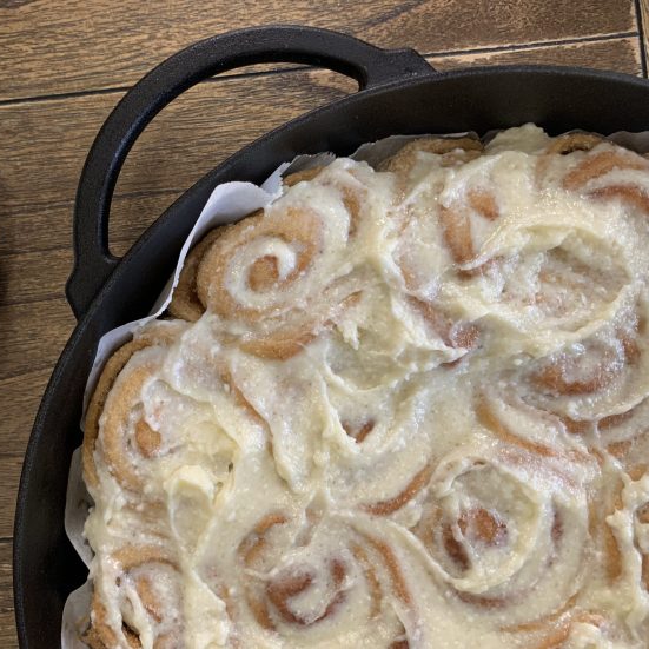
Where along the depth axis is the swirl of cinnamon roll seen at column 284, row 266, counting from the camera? I'd estimate 0.514 m.
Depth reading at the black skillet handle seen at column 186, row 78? About 0.519 m from the camera.
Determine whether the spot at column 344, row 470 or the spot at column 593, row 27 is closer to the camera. The spot at column 344, row 470 is nearer.
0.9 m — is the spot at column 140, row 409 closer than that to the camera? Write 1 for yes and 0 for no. 1
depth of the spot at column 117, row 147 Depth: 0.517 m.
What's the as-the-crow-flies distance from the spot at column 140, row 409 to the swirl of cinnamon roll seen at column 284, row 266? Roughly 0.079 m.
